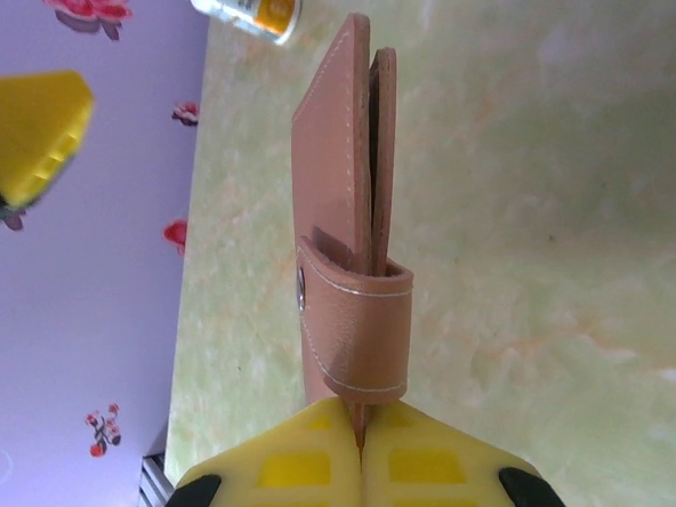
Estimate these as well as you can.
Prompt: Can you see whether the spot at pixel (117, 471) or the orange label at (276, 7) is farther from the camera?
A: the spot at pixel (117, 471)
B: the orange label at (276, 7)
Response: A: the spot at pixel (117, 471)

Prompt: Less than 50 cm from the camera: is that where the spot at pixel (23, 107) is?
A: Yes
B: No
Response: A: Yes

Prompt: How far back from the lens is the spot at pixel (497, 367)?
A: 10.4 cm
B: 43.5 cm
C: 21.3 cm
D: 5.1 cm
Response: C: 21.3 cm

